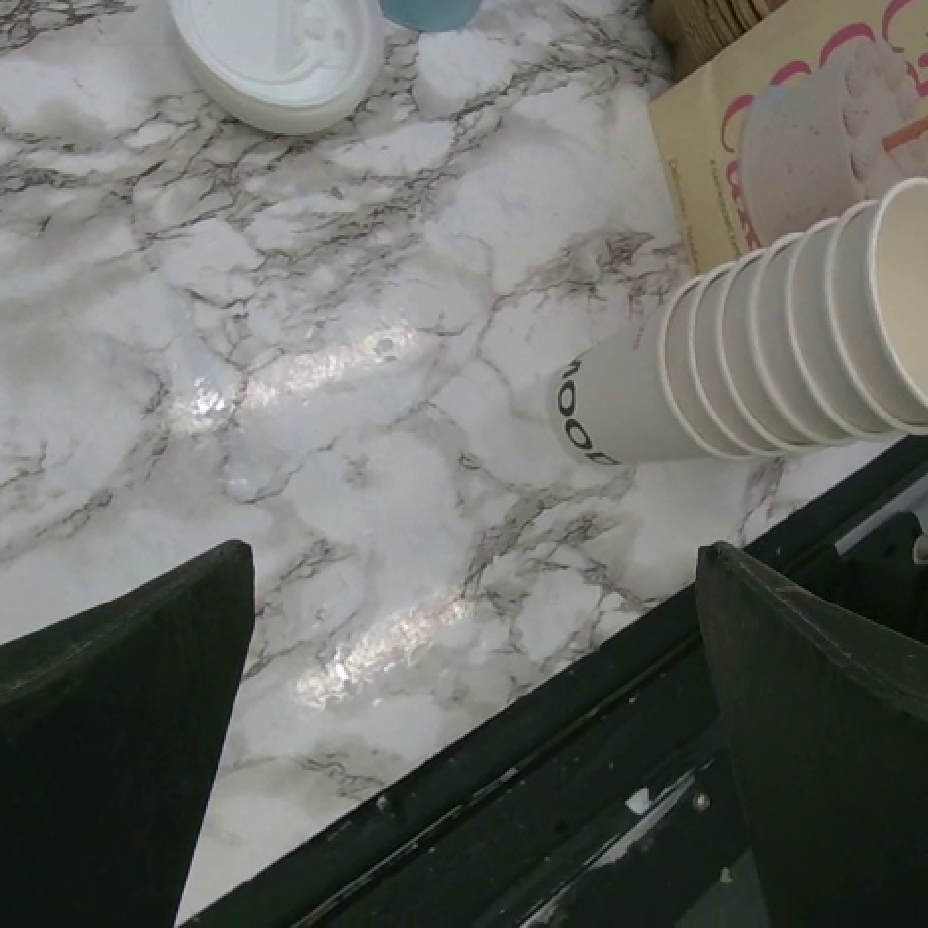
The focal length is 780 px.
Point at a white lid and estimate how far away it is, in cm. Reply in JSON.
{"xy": [285, 48], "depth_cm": 35.1}
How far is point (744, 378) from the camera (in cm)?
30.9
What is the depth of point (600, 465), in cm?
45.1
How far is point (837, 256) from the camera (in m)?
0.263
